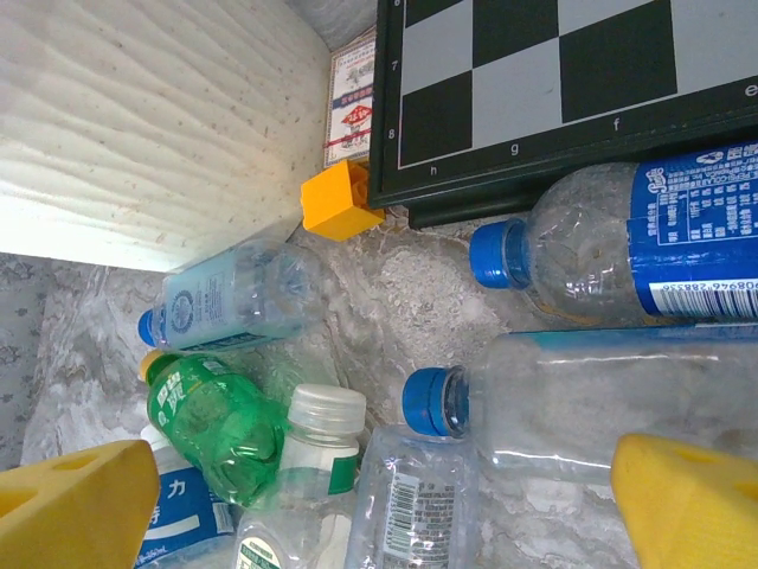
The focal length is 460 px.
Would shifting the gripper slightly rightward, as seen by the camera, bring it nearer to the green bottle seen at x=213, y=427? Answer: No
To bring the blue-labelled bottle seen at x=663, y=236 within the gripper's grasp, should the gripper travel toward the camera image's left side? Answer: No
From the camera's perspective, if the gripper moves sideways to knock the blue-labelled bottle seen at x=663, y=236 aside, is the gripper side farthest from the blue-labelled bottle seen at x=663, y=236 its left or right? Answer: Left
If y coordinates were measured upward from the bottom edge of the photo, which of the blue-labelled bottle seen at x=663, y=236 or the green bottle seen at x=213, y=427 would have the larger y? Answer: The blue-labelled bottle
